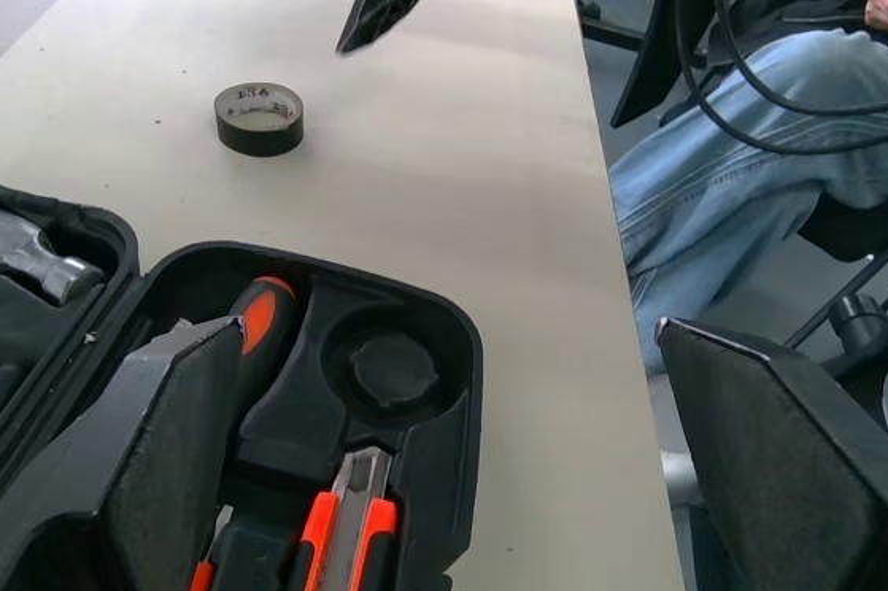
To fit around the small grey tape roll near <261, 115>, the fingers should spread 4.8 centimetres.
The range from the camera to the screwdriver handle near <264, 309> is 24.4 centimetres.
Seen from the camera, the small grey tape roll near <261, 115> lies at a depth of 35.9 centimetres.
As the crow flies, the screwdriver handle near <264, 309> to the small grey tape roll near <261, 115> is 16.3 centimetres.
